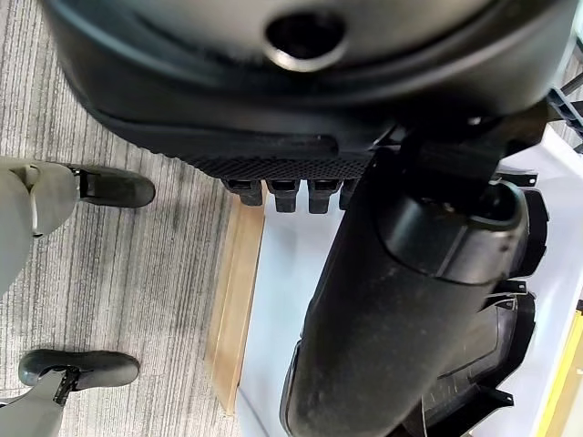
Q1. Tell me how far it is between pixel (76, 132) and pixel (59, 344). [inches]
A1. Around 15.1 in, point to point.

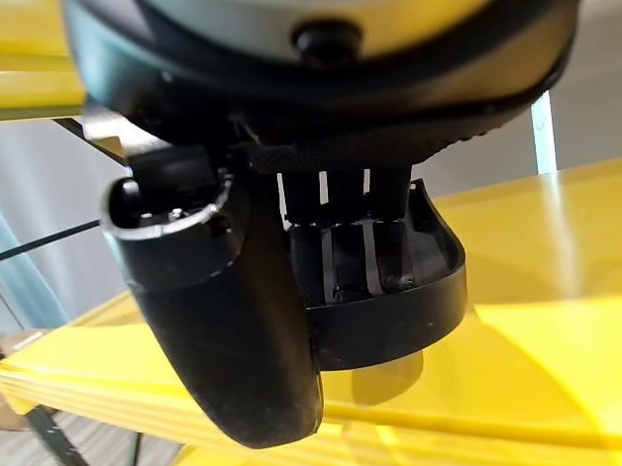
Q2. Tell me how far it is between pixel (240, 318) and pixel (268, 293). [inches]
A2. Around 0.3 in, point to point.

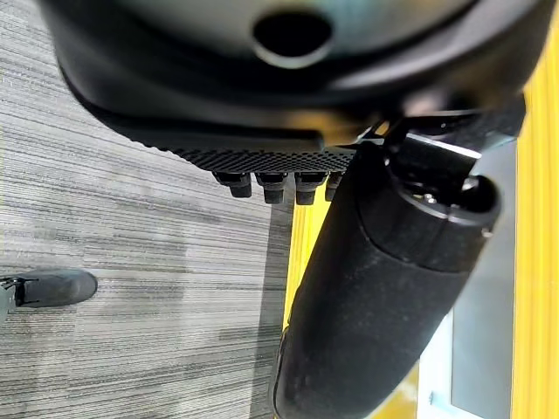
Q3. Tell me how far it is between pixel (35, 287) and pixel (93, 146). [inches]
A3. Around 10.8 in, point to point.

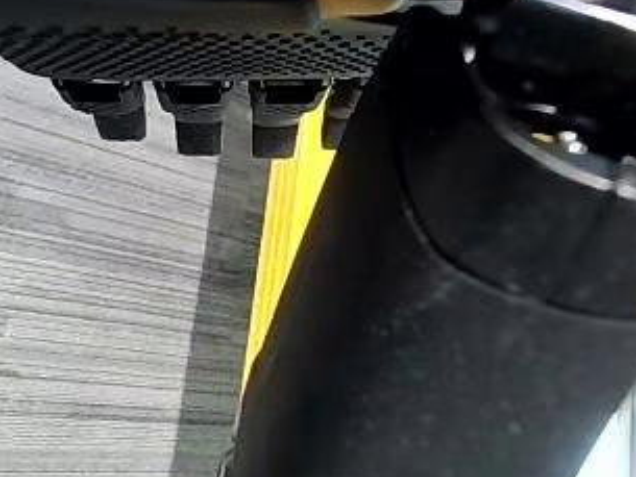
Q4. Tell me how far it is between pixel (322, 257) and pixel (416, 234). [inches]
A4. Around 0.6 in, point to point.

